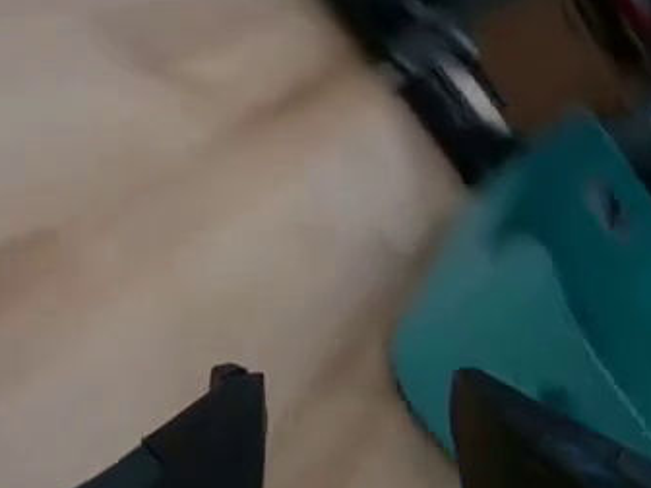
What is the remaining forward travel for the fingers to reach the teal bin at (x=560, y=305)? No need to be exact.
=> 174 mm
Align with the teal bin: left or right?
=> Right
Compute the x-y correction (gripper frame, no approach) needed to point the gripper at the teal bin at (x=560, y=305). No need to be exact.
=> Right: 106 mm / down: 50 mm
